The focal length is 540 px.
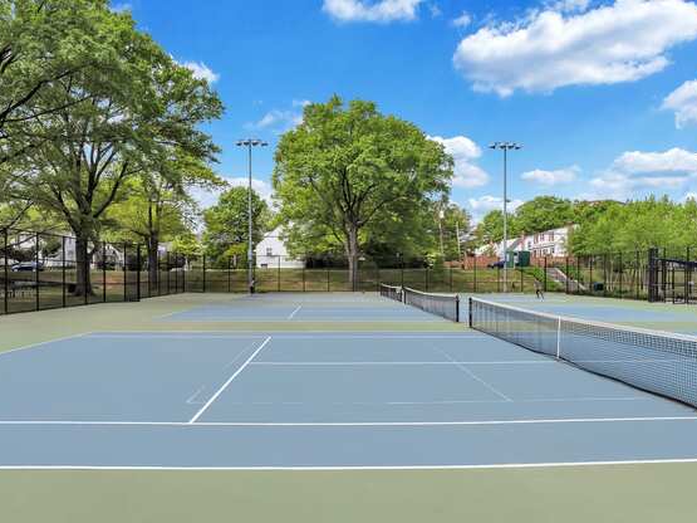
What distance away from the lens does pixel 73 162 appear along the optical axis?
31.6m

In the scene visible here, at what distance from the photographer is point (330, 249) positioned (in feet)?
182

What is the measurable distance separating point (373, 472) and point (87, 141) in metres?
26.6

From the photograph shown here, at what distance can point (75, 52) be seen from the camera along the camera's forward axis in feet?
66.8

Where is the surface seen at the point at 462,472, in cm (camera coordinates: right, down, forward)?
(96, 176, 452)

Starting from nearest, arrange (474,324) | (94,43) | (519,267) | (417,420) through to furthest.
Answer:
(417,420) → (474,324) → (94,43) → (519,267)

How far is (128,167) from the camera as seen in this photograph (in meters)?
34.6

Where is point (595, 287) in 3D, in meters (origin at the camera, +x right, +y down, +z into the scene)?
(19.21, 2.00, 41.71)

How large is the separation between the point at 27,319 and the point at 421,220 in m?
35.1

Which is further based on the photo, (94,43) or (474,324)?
(94,43)

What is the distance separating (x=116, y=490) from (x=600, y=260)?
50.0 m

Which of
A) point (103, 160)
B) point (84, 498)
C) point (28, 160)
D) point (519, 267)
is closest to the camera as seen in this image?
point (84, 498)

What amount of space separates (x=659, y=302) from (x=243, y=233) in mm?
59438

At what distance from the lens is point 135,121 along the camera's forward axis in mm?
31310

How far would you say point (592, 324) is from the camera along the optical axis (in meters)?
9.97

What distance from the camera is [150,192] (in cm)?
3876

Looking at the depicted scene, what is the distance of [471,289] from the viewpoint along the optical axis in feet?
159

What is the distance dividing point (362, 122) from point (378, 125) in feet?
4.58

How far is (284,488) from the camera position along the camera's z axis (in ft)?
13.8

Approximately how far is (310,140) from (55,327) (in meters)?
30.4

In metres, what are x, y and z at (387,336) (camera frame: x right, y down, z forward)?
(1.05, 2.00, 14.52)

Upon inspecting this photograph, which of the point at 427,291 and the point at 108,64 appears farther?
the point at 427,291

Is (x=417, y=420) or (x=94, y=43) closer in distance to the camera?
(x=417, y=420)
